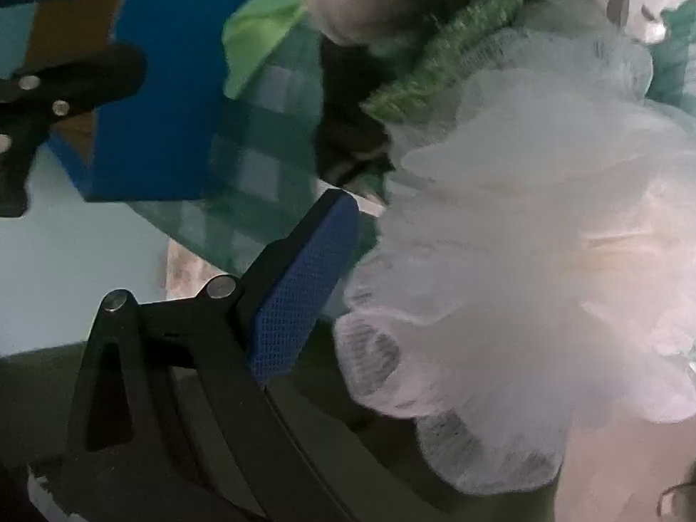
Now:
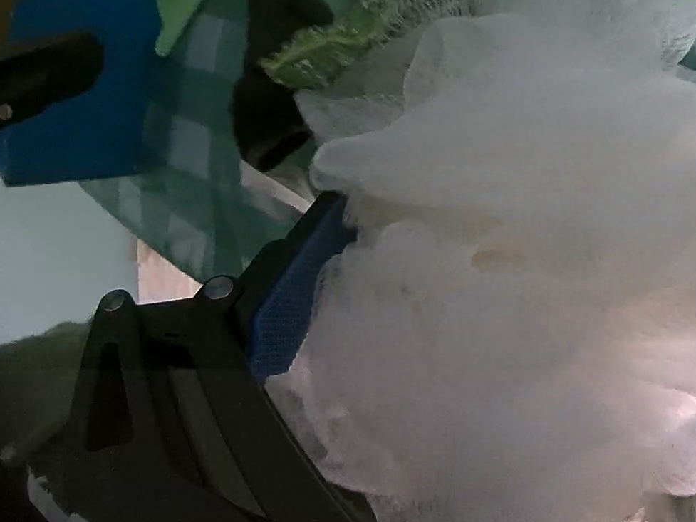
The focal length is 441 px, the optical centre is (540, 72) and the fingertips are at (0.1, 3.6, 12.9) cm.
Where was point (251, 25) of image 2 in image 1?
[325, 75]
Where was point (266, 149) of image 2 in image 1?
[343, 172]
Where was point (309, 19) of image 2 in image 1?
[372, 72]
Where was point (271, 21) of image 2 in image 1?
[337, 72]
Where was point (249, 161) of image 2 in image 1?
[329, 181]
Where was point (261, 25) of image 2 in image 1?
[331, 75]
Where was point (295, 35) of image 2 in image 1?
[380, 86]
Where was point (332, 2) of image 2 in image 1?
[389, 59]
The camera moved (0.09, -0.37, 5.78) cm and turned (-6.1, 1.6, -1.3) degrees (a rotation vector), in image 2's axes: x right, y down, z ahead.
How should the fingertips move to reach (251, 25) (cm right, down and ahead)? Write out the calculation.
Match in image 1: (325, 75)
Lens distortion: too large to triangulate
Depth by eye ≈ 16.3 cm
Right of the camera ≈ -12.7 cm
Down from the camera ≈ -2.0 cm
Offset = (right, down, depth) - fingertips = (-12.7, -2.0, 16.3) - (0.1, 3.6, 12.9) = (-12.8, -5.6, 3.4) cm
Between the fingers? no
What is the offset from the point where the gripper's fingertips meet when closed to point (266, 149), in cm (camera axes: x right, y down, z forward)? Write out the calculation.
Match in image 1: (343, 172)
Lens distortion: too large to triangulate
Depth by eye ≈ 14.7 cm
Right of the camera ≈ -10.8 cm
Down from the camera ≈ 3.1 cm
Offset = (right, down, depth) - fingertips = (-10.8, 3.1, 14.7) - (0.1, 3.6, 12.9) = (-10.9, -0.5, 1.8) cm
Between the fingers? no
